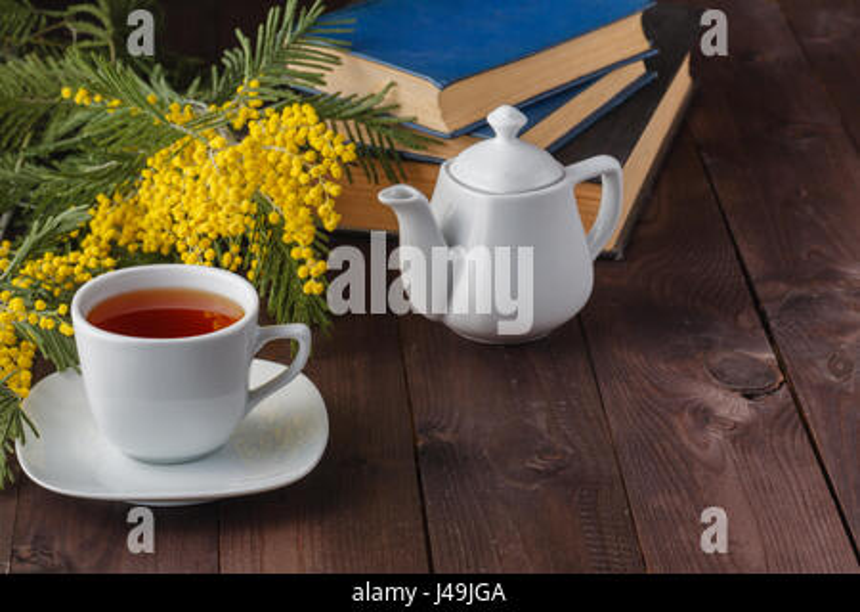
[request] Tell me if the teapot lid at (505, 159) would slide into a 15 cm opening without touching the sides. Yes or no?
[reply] yes
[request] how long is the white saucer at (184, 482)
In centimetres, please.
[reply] 15.2
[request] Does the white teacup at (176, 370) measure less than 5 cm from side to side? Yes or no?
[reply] no
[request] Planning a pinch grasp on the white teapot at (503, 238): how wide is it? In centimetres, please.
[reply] 13.7
